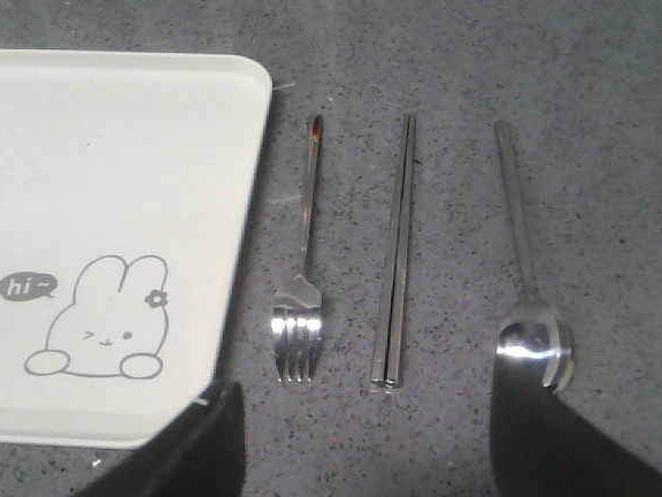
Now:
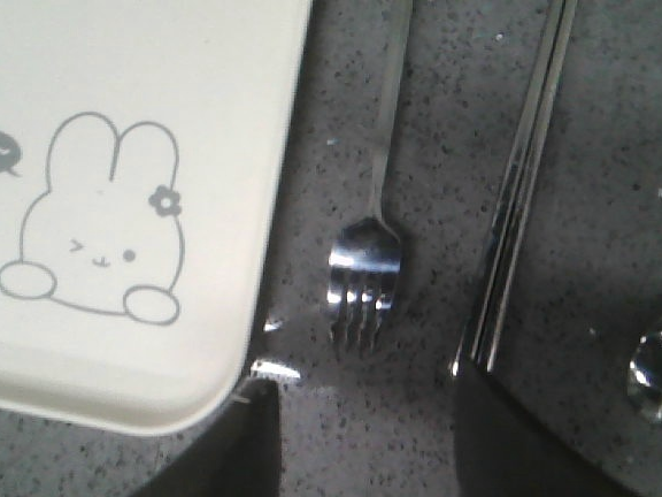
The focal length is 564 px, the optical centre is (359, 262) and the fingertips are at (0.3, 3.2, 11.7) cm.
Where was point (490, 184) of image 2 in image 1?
[379, 263]
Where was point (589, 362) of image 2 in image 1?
[472, 362]
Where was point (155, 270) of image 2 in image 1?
[146, 343]
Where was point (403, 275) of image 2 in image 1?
[328, 323]
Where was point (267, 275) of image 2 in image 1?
[228, 337]
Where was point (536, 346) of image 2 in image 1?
[431, 357]
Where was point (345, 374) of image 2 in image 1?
[290, 397]
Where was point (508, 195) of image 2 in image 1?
[391, 264]
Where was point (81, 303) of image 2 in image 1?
[87, 372]
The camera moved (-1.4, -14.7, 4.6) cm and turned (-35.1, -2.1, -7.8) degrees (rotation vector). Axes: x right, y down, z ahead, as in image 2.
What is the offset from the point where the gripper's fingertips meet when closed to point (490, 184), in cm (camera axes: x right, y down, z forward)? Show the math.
Match in image 1: (379, 263)
Lens distortion: small
With the camera's turn undone = (379, 263) rotated by (35.1, 2.1, 7.8) degrees = (434, -127)
Disparity in y = -127 − 184 = -311 px
Pixels from centre = -127 − 262 = -389 px
Depth = (focal length × move down − pixels from centre × move ahead) / disparity = (564 × (-14.7) − (-389) × 4.6) / (-311) = (-8290.8 − (-1789.4)) / (-311) = -6501.4 / (-311) = 20.9 cm
Right of the camera = (x − centre x) × depth / focal length = (490 − 359) × 20.9 / 564 = 4.9 cm
Down from the camera = (y − centre y) × depth / focal length = (184 − 262) × 20.9 / 564 = -2.9 cm
From the fingertips = (right, down, depth) − fingertips = (4.9, -2.9, 20.9) − (0.3, 3.2, 11.7) = (4.6, -6.1, 9.2) cm
Between the fingers? no
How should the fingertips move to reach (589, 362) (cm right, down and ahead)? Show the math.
Match in image 1: (472, 362)
Lens distortion: small
With the camera's turn undone = (472, 362) rotated by (35.1, 2.1, 7.8) degrees = (514, 17)
Disparity in y = 17 − 362 = -345 px
Pixels from centre = 17 − 262 = -245 px
Depth = (focal length × move down − pixels from centre × move ahead) / disparity = (564 × (-14.7) − (-245) × 4.6) / (-345) = (-8290.8 − (-1127)) / (-345) = -7163.8 / (-345) = 20.8 cm
Right of the camera = (x − centre x) × depth / focal length = (589 − 359) × 20.8 / 564 = 8.5 cm
Down from the camera = (y − centre y) × depth / focal length = (362 − 262) × 20.8 / 564 = 3.7 cm
From the fingertips = (right, down, depth) − fingertips = (8.5, 3.7, 20.8) − (0.3, 3.2, 11.7) = (8.2, 0.5, 9.1) cm
Between the fingers? no
